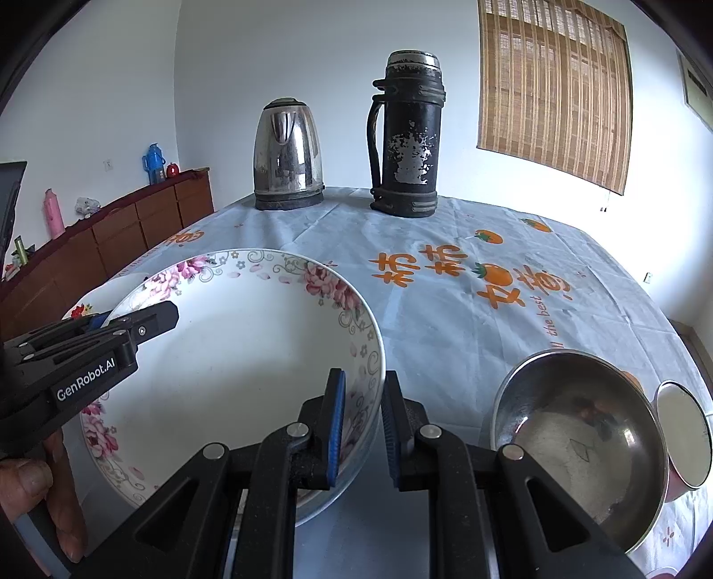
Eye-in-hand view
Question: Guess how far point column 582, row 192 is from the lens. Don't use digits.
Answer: one hundred twenty-six centimetres

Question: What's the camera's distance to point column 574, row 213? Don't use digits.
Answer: one hundred thirty-six centimetres

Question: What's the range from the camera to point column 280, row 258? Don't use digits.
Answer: eighteen centimetres

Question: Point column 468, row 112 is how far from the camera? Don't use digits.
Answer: one hundred twenty-six centimetres

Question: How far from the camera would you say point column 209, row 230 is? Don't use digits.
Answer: forty-five centimetres

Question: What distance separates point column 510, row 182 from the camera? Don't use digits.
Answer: one hundred forty-three centimetres

